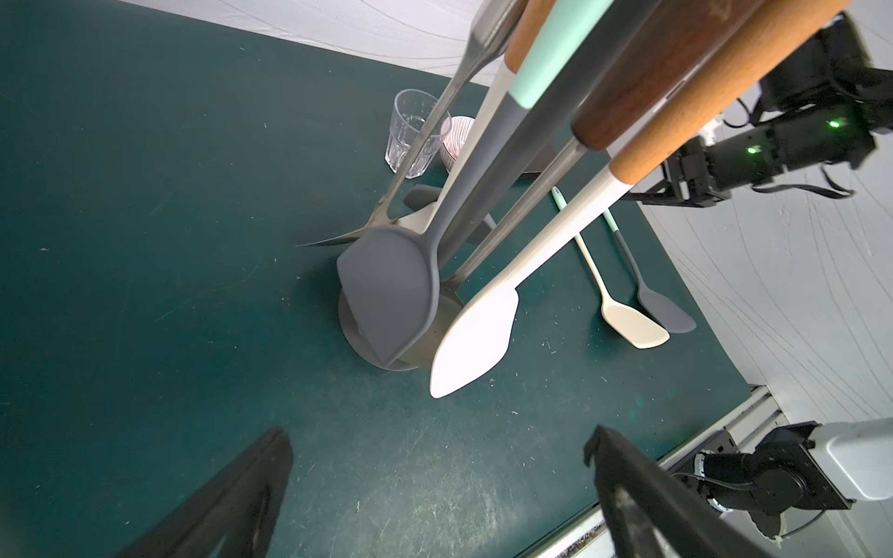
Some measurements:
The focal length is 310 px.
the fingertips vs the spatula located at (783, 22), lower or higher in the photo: lower
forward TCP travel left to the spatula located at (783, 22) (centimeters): 4.1
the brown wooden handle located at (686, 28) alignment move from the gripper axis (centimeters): 6.5 right / 10.4 up
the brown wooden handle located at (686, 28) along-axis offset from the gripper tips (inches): 1.5
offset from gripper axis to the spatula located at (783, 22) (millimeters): 93 right / 106 up
